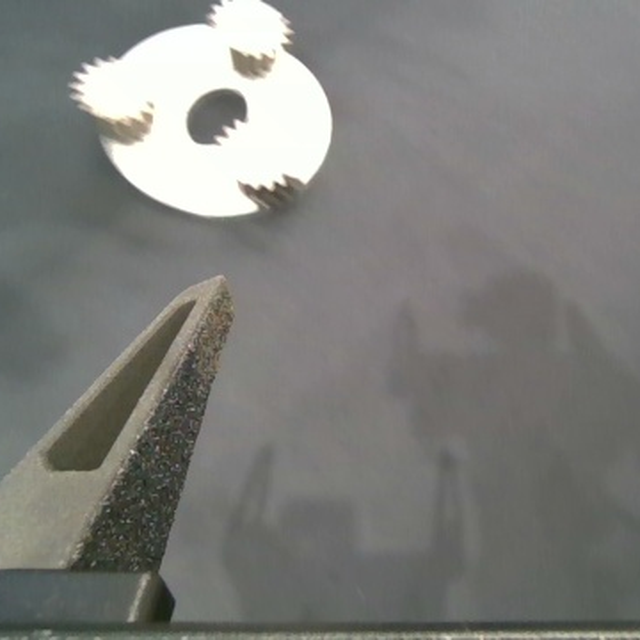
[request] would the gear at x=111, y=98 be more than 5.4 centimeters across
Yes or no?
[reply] no
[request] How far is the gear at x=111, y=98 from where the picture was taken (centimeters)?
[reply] The depth is 34 centimeters.
